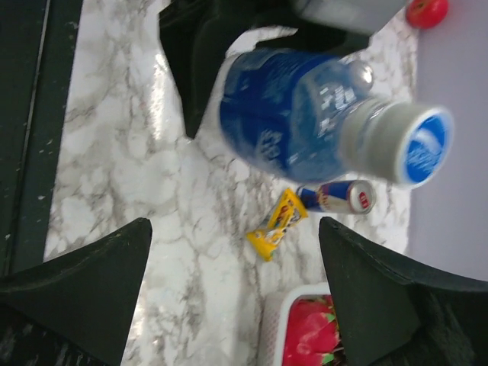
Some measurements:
The marble never gets reached by a sideways scan starting at the image centre if the scan goes which way, right or left?
A. right
B. left

A.

If this photo were printed on clear film and viewed from the front, would the yellow snack packet at (x=288, y=211) be on the left or right of the marble?
A. left
B. right

B.

Suppose a fan blew on the small whitish bottle cap at (x=397, y=142) from the side that faces the centre of the picture. Which way would it get pushed, left or right?
A. right
B. left

A.

Where should a robot be, left or right of the small whitish bottle cap at (x=397, y=142), to pull it away from the side edge of the picture it's nearest?
A. right
B. left

B.

If the camera may only move in a straight line, which of the small whitish bottle cap at (x=397, y=142) or the yellow snack packet at (x=288, y=211) is the longer trip to bump?
A. the yellow snack packet
B. the small whitish bottle cap

A.

